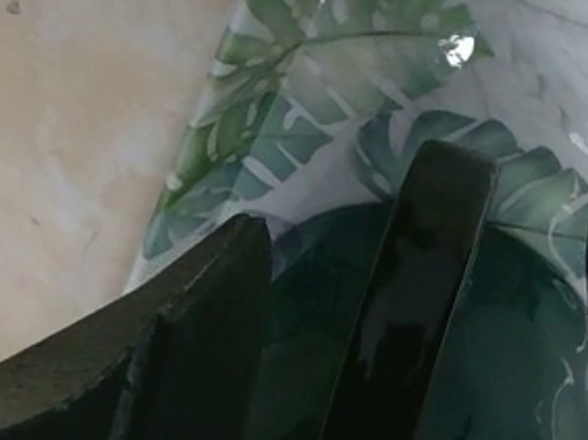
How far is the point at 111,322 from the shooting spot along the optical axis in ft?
0.339

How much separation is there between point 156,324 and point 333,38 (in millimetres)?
94

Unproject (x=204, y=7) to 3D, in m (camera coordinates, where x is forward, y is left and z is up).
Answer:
(0.191, 0.018, 0.045)

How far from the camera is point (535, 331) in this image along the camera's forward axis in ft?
0.578

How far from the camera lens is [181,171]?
0.193 m

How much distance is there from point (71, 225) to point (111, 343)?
0.154 metres

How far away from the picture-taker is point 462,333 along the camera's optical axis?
0.163m

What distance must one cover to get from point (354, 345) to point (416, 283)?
0.044 feet

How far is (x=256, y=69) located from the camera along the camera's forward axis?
0.589ft

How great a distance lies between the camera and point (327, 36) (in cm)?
17.8

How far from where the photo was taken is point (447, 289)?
0.460 feet

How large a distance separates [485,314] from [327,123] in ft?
0.173

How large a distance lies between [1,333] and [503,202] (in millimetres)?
166

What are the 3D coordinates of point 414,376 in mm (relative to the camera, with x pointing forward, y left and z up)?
(136, -18, -23)

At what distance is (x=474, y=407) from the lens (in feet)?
0.503

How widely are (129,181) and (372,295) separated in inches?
4.10

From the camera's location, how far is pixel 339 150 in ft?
0.636

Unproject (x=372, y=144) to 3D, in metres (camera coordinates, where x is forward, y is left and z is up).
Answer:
(0.190, -0.017, 0.016)
